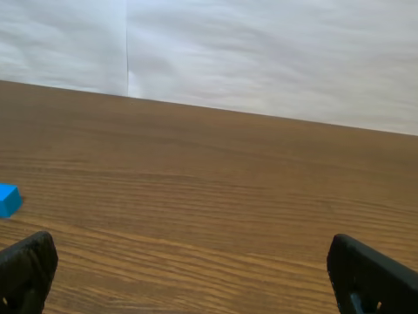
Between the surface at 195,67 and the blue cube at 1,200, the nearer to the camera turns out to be the blue cube at 1,200.
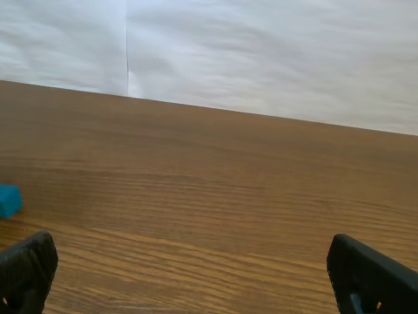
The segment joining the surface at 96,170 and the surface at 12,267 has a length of 35 cm.
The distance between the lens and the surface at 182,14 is 54 cm.
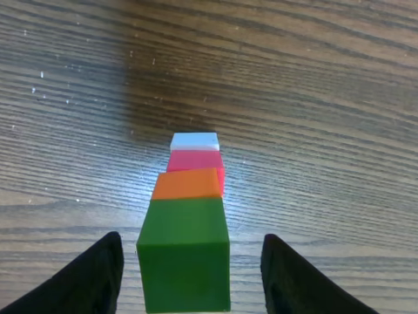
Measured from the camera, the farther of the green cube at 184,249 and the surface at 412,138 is the surface at 412,138.
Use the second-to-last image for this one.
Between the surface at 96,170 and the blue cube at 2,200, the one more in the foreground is the blue cube at 2,200.
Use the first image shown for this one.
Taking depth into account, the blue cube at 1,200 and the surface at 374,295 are 35 cm apart.
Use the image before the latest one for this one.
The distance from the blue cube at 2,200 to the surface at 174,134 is 29 cm.
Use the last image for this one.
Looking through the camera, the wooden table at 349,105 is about 17 cm away.
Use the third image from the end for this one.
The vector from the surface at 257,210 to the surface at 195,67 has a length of 35 cm.
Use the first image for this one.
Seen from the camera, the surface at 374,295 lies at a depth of 8 cm.
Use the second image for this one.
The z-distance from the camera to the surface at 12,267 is 7 cm.
